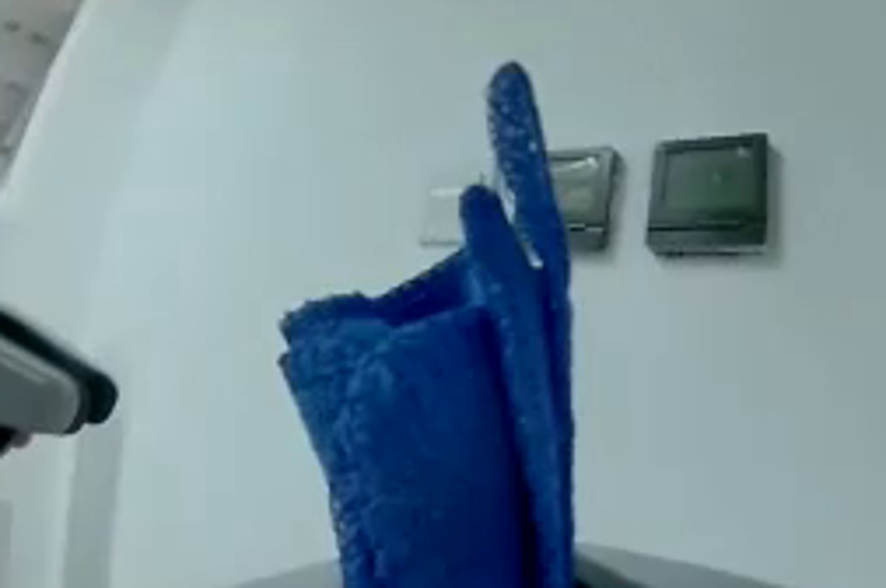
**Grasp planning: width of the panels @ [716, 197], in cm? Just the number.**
8.8

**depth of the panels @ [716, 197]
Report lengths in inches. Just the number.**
14.2

